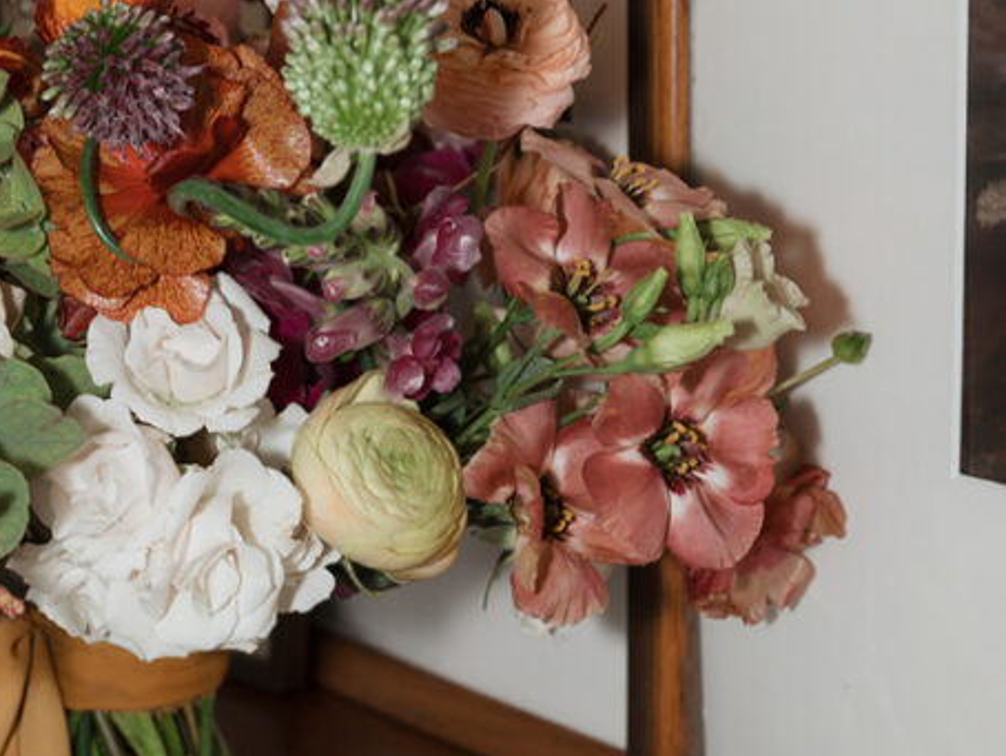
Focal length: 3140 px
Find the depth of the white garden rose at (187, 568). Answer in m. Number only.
0.966
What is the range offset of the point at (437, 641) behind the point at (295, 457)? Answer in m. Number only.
0.289
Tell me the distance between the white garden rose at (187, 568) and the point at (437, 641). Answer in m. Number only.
0.313
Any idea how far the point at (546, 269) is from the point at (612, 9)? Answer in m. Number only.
0.145
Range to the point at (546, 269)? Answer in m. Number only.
0.997
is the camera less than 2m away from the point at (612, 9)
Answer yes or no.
yes
